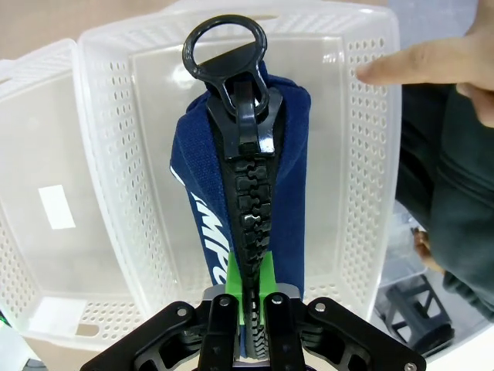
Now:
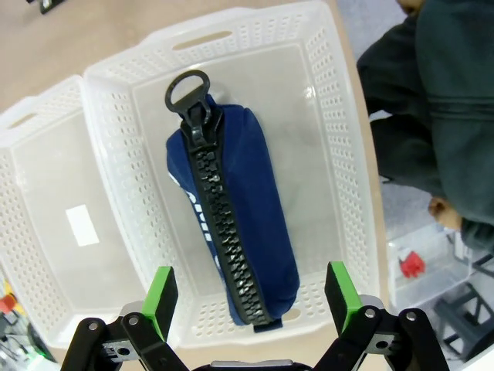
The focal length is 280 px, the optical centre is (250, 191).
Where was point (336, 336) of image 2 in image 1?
hidden
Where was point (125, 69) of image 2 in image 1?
[132, 35]
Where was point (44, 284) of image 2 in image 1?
[12, 267]
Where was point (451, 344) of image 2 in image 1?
[399, 330]
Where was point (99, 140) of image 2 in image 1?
[92, 126]
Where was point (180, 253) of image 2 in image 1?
[168, 247]
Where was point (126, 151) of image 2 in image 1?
[120, 137]
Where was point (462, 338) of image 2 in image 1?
[410, 327]
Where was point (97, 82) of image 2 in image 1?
[94, 49]
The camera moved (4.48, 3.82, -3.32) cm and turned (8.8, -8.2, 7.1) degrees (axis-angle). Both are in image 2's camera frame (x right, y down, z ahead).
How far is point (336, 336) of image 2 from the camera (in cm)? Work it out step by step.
In image 1: hidden, so can't triangulate
Depth by eye ≈ 33.9 cm
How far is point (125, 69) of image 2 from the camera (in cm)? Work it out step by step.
In image 1: (132, 35)
Lens distortion: too large to triangulate
Depth by eye ≈ 21.7 cm
